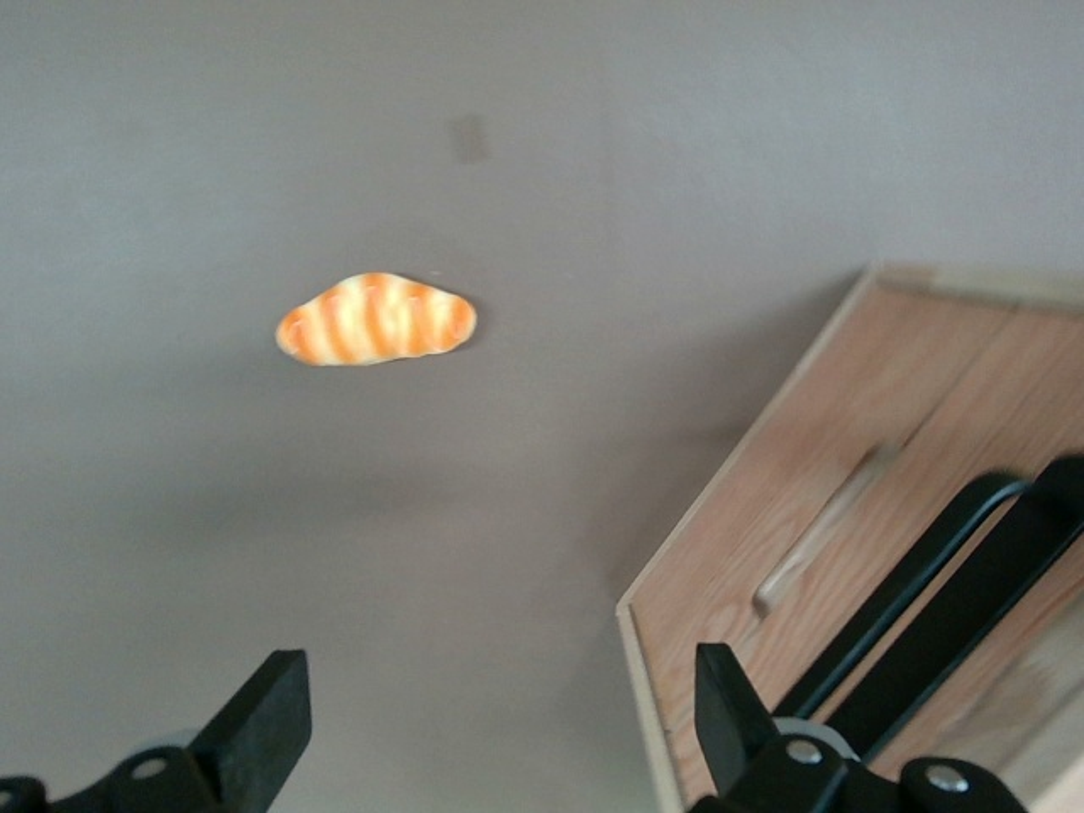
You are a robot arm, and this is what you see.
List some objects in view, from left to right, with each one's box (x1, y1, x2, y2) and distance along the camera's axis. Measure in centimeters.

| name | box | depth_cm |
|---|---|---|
| orange striped bread toy | [276, 273, 476, 366] | 44.7 |
| wooden box | [618, 266, 1084, 813] | 35.6 |

